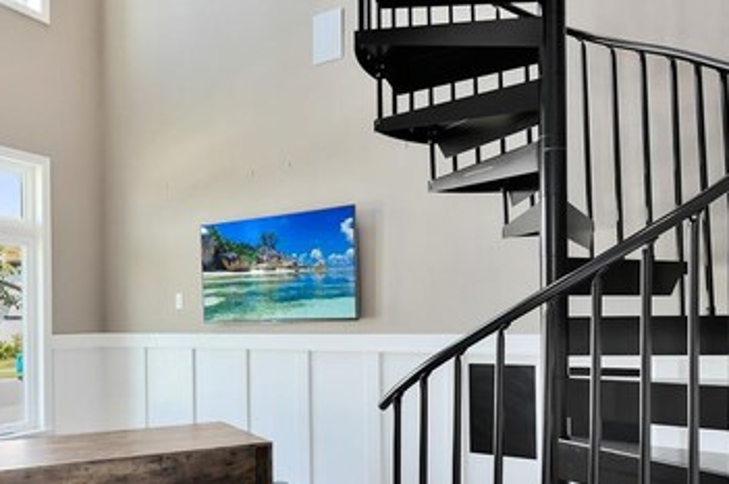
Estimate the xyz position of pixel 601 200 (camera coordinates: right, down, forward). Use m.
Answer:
(1.08, -0.18, 3.22)

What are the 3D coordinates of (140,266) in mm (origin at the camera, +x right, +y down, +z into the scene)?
(-1748, 192, 4790)

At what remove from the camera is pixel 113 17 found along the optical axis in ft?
16.8

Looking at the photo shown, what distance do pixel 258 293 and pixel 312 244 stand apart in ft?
1.71

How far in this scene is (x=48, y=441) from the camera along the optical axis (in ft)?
9.38

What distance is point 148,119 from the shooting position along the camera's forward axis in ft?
15.9

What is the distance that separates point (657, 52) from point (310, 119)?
199 centimetres

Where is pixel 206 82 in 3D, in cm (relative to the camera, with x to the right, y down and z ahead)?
(-113, -112, 457)

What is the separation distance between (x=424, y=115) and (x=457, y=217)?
1048mm

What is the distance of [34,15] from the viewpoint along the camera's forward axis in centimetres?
461

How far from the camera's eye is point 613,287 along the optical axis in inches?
93.6

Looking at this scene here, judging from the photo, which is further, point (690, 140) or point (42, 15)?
point (42, 15)

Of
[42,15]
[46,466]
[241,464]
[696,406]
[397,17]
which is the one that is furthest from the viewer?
[42,15]

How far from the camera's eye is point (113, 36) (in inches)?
201

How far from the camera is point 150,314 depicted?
4.68 m

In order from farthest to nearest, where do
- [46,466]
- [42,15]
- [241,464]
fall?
[42,15] → [241,464] → [46,466]

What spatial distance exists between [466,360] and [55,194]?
3.29m

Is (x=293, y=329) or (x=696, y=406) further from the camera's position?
(x=293, y=329)

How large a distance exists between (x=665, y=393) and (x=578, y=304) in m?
1.00

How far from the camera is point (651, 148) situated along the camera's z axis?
311 centimetres

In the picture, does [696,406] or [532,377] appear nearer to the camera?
[696,406]

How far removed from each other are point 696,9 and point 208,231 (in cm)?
296

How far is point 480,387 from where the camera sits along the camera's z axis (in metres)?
3.34
